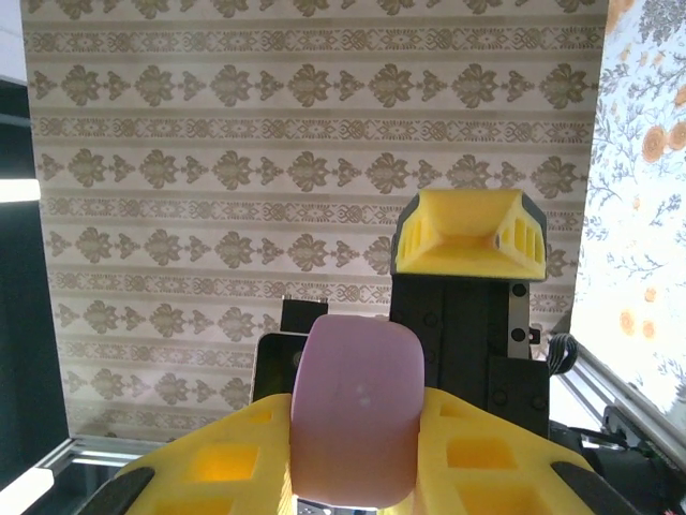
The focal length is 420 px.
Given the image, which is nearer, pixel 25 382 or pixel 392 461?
pixel 392 461

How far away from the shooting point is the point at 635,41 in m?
0.493

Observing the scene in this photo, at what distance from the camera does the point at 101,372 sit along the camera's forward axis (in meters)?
0.832

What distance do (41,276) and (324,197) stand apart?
289.9cm

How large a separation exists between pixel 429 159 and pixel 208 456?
0.675 m

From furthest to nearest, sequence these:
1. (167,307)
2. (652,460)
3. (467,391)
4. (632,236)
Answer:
(167,307)
(632,236)
(652,460)
(467,391)

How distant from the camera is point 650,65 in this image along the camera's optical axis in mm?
460

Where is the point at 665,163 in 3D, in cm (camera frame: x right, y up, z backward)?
(33.2, 9.7, -43.0)

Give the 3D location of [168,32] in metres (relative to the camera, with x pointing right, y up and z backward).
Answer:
(-0.300, 0.379, -0.701)

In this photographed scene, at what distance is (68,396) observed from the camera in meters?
0.850

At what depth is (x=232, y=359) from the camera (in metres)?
0.799

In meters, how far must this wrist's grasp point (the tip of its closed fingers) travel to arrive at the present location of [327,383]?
0.018

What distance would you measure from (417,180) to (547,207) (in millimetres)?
218

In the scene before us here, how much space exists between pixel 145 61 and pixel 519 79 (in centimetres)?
62.6

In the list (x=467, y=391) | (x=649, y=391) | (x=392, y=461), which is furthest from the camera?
(x=649, y=391)

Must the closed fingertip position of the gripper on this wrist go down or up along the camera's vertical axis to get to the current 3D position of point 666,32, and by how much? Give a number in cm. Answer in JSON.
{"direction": "up", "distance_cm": 27.2}

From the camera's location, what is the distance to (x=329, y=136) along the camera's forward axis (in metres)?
0.707

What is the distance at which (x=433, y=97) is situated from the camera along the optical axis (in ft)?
2.226

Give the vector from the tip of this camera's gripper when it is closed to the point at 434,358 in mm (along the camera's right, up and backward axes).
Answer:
(37, -9, -88)

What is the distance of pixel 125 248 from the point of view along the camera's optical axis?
2.550 ft

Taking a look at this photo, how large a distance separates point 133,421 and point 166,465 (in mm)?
933

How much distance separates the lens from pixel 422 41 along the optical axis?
665 mm

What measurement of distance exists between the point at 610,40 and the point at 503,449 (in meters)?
0.658

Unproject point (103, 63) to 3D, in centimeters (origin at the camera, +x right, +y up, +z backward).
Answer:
(-42.2, 33.6, -71.9)

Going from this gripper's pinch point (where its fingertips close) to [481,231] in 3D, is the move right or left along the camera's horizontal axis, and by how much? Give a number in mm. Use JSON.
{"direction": "right", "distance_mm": 37}

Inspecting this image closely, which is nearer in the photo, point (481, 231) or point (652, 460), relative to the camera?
point (481, 231)

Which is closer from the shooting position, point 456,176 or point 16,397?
point 456,176
